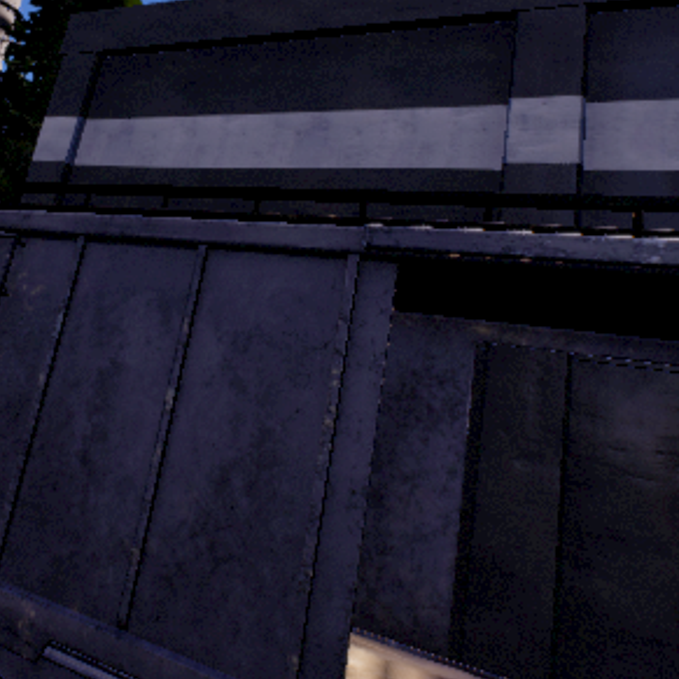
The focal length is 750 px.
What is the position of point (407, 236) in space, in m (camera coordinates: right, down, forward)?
(0.46, -0.76, 5.45)

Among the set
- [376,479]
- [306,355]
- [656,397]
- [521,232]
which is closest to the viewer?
[521,232]

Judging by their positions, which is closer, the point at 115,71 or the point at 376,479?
the point at 376,479

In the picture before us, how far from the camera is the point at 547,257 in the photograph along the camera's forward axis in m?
5.11

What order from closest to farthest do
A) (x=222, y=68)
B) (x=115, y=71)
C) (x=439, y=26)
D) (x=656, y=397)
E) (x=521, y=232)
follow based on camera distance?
1. (x=521, y=232)
2. (x=656, y=397)
3. (x=439, y=26)
4. (x=222, y=68)
5. (x=115, y=71)

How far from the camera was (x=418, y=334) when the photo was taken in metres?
8.53

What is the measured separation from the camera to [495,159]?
35.8 feet

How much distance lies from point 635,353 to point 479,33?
19.5 ft

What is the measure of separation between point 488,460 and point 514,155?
4.05m

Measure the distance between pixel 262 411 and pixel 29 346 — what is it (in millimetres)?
2439

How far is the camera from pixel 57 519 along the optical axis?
6.17 metres

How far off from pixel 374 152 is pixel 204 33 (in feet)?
14.0

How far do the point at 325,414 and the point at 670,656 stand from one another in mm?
5776

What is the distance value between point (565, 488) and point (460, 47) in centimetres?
636

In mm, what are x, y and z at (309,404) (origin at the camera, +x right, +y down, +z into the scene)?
(-248, 431, 5649)

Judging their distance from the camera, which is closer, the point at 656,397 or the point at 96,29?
the point at 656,397

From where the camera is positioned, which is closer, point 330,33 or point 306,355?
point 306,355

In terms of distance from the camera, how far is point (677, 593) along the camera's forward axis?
944 cm

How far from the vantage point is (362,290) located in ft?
18.6

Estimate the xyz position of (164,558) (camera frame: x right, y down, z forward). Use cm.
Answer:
(-131, 156, 579)

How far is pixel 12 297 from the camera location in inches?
269

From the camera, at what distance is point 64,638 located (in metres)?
5.91

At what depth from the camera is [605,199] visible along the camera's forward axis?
18.3 feet
